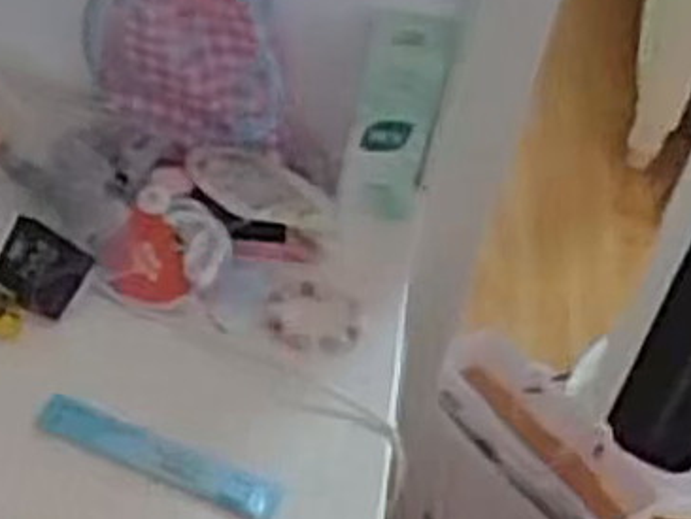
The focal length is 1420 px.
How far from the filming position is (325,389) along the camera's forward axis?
911 mm

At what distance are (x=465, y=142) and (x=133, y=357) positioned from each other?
0.288 metres

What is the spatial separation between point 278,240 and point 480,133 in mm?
164

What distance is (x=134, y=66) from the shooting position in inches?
39.54

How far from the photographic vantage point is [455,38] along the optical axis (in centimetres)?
96.0

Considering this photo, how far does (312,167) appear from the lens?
1042 millimetres

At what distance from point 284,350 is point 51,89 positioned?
0.269 metres

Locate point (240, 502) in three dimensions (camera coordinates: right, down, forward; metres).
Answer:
(-0.063, 0.146, 0.848)

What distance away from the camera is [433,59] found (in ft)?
3.173

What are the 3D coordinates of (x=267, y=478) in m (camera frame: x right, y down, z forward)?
(-0.048, 0.133, 0.862)

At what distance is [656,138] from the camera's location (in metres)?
2.369

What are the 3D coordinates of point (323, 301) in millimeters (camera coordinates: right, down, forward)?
(-15, 28, 953)

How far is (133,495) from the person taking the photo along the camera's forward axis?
831 mm

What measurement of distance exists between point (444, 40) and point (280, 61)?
0.374 ft

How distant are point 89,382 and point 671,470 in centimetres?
122.1

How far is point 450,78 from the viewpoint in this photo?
3.193 feet

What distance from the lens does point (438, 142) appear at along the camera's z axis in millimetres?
1008
